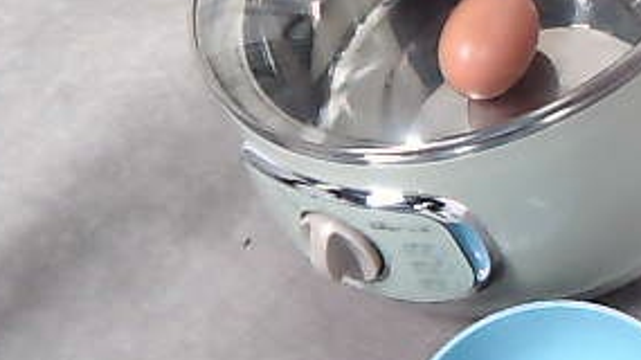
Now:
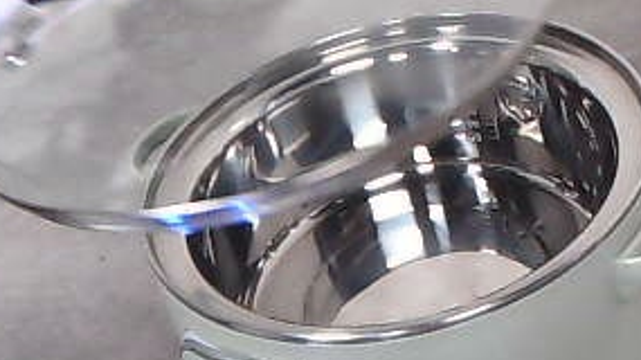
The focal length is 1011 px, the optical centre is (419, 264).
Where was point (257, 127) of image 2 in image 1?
out of view
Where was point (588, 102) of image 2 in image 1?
out of view
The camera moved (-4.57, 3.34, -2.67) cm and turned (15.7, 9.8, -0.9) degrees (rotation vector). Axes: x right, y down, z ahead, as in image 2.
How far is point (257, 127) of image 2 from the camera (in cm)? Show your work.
In image 1: out of view, so can't triangulate
Depth ≈ 48.6 cm
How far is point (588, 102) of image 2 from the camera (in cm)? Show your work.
In image 1: out of view, so can't triangulate
Depth ≈ 48.2 cm
